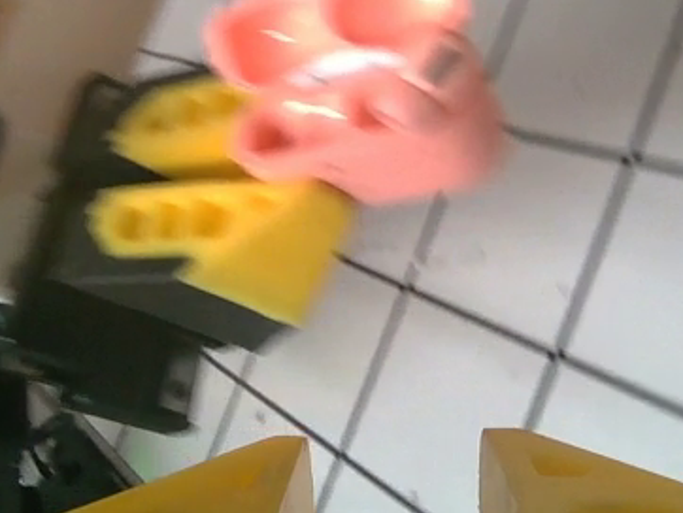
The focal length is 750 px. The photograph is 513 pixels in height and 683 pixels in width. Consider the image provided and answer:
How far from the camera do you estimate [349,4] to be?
0.149 m

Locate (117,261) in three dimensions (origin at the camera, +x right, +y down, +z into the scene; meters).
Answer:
(-0.053, 0.001, 0.180)

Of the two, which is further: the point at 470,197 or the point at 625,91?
the point at 470,197

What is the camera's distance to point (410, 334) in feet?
1.352

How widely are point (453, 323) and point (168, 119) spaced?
0.772ft

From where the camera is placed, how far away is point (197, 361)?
9.01 inches

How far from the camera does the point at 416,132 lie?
0.143 m

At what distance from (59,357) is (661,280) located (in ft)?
0.820

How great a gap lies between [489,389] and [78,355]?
0.737 ft

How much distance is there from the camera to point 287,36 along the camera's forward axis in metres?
0.159

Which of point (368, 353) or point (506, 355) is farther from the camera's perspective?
point (368, 353)

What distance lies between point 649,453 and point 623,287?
7.2cm

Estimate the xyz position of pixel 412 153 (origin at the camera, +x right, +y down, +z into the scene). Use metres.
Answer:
(0.015, -0.021, 0.151)

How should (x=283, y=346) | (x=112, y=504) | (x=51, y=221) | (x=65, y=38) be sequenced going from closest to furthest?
(x=112, y=504)
(x=51, y=221)
(x=283, y=346)
(x=65, y=38)

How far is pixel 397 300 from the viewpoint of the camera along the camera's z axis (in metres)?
0.424

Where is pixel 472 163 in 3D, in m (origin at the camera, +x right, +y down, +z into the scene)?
(0.028, -0.020, 0.155)

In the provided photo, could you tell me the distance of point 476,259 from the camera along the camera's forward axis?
39.5cm

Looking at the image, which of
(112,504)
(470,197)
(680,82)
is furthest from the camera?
(470,197)

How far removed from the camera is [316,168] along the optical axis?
0.532 ft

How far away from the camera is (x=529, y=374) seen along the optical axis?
0.359 m

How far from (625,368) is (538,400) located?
45 mm

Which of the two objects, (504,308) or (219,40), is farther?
(504,308)

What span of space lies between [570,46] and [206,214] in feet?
0.911
